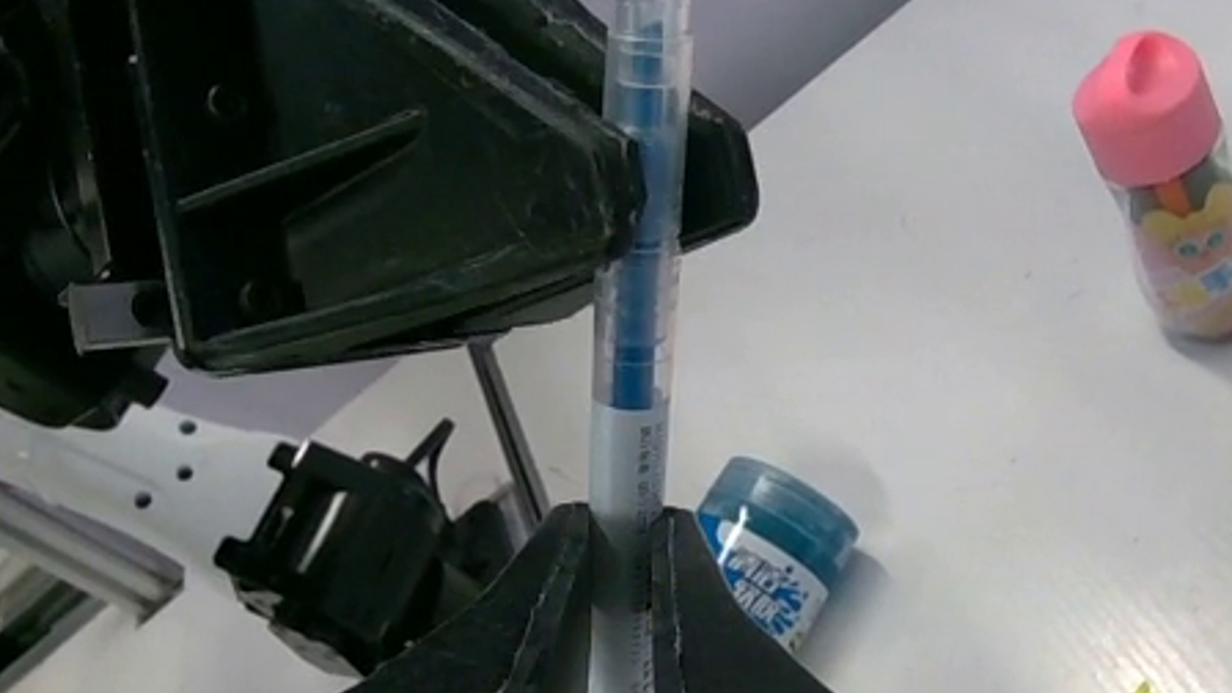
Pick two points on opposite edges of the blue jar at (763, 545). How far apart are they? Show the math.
True span ≈ 6.1 cm
Edge pixels: (702, 507), (832, 588)
Span in pixels = √((832 − 702)² + (588 − 507)²) = 153 px
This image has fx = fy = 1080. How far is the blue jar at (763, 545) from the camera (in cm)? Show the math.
Distance from the camera = focal length × true span ÷ span in pixels = 1080 × 6.1 ÷ 153 = 43.1 cm
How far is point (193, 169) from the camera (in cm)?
15.7
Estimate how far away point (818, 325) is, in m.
0.562
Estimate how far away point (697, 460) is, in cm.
55.5
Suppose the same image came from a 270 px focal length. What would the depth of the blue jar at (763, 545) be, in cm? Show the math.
Distance from the camera = focal length × true span ÷ span in pixels = 270 × 6.1 ÷ 153 = 10.8 cm
